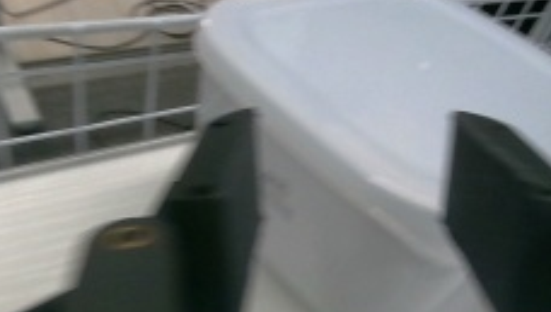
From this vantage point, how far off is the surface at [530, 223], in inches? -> The camera sees the surface at [530, 223] at a depth of 3.0 inches.
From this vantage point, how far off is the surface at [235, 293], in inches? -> The camera sees the surface at [235, 293] at a depth of 3.8 inches.
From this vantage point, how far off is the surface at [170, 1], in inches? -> The camera sees the surface at [170, 1] at a depth of 83.2 inches.
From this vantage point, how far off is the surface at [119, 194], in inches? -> The camera sees the surface at [119, 194] at a depth of 17.3 inches.
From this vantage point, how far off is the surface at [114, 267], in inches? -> The camera sees the surface at [114, 267] at a depth of 2.9 inches.
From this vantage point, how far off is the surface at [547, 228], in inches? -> The camera sees the surface at [547, 228] at a depth of 3.0 inches.
